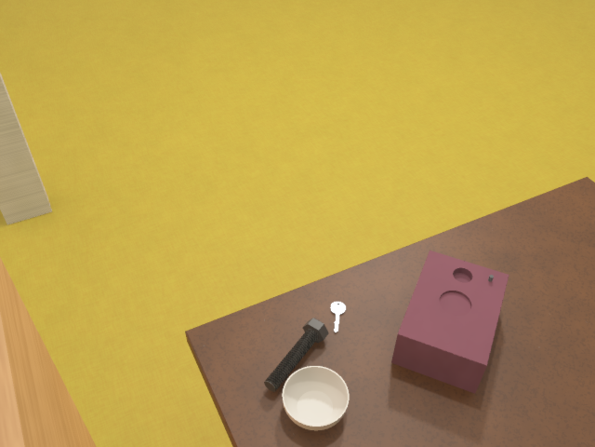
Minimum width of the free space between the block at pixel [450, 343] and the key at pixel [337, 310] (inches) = 3.4
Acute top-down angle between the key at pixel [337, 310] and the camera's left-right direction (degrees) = 82
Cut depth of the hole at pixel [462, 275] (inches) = 0.4
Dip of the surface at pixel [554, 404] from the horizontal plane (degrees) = 0
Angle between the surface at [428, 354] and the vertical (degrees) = 0
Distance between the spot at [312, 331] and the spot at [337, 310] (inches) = 2.7
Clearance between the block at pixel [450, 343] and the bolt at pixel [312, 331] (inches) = 3.6
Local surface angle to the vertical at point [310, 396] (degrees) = 89
